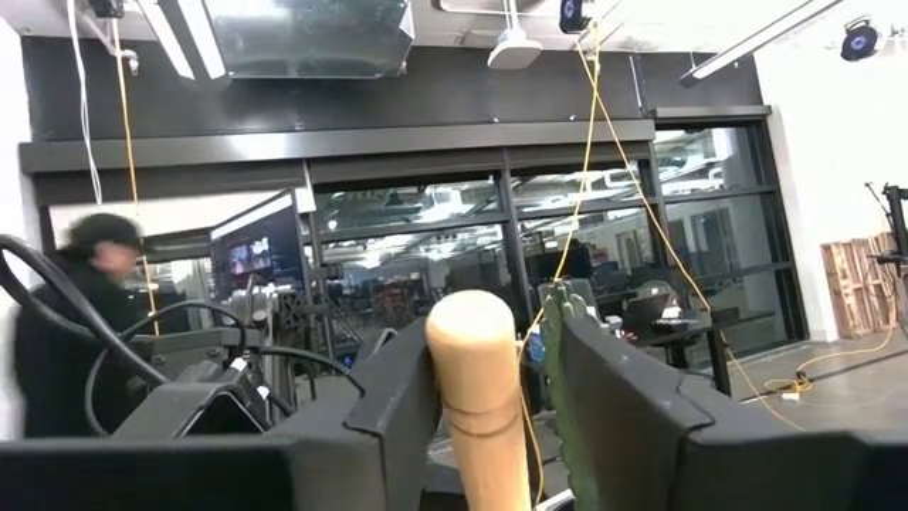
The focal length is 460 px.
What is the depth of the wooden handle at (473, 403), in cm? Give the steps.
True size ~ 1.7 cm
Edges: (444, 407), (521, 397)
Size in pixels = sqrt((521 - 444)**2 + (407 - 397)**2) = 78 px
Distance = focal length * true size / size in pixels = 460 * 1.7 / 78 = 10.0 cm
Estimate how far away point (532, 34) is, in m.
3.694
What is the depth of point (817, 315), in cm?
457.1
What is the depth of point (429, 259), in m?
3.735
